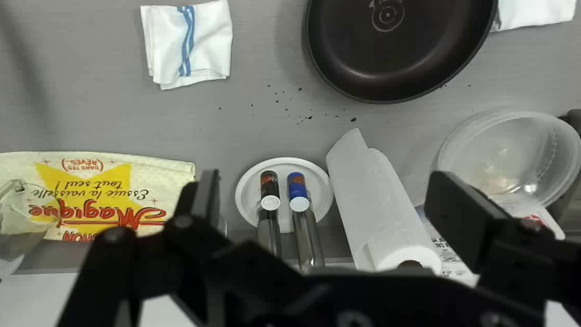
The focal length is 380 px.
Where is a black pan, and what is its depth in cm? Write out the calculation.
Location: (402, 21)
Opposite edges: (304, 28), (489, 28)
Size in pixels = 489 - 304 = 185 px
True size ≈ 30.1 cm
Depth = focal length * true size / size in pixels = 380 * 30.1 / 185 = 61.8 cm
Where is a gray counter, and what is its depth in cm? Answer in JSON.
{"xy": [100, 109], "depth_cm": 79.7}
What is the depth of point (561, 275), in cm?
11.4
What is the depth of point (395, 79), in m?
0.719
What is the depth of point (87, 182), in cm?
88.1
